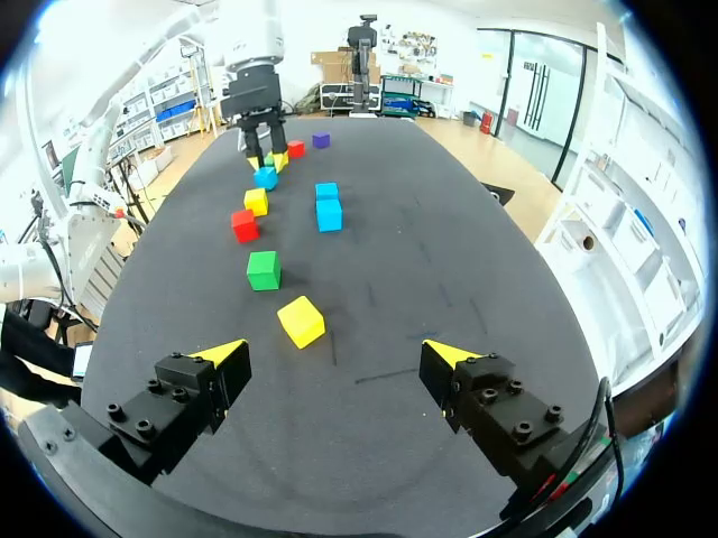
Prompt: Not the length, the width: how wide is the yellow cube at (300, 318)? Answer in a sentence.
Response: The breadth of the yellow cube at (300, 318) is about 31 mm.

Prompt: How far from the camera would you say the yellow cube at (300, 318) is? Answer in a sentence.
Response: Judging by eye, the yellow cube at (300, 318) is 193 mm from the camera.

